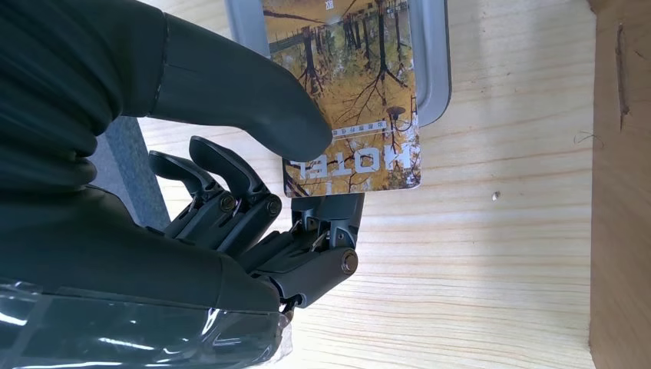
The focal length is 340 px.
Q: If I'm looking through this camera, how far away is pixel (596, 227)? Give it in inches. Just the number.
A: 4.8
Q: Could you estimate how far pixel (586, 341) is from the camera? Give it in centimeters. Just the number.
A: 13.5
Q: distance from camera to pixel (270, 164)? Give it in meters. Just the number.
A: 0.175
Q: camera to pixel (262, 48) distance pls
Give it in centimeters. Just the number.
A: 14.8
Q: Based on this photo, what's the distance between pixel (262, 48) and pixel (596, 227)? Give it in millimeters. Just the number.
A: 147
